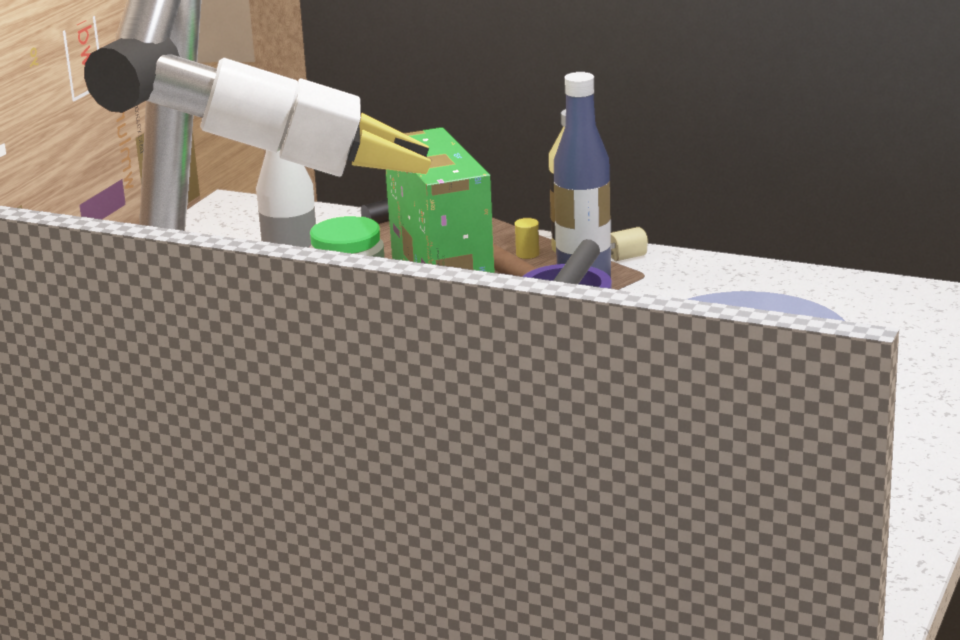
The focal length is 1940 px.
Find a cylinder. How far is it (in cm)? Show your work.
Position in the image: (527, 238)
Opposite edges: (526, 218), (527, 258)
Size in pixels = √((527 - 526)² + (258 - 218)²) = 40 px
Physical size ≈ 4.5 cm
Depth = focal length · physical size / size in pixels = 1940 · 4.5 / 40 = 218.2 cm
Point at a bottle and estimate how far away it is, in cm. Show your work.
Position in the image: (581, 177)
Opposite edges: (554, 176), (608, 175)
Size in pixels = √((608 - 554)² + (176 - 175)²) = 54 px
Physical size ≈ 5.8 cm
Depth = focal length · physical size / size in pixels = 1940 · 5.8 / 54 = 208.4 cm
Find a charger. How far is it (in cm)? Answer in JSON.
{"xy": [628, 244], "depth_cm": 216.2}
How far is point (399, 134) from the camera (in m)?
1.768
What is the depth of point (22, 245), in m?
1.405
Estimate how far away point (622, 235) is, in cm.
216.4
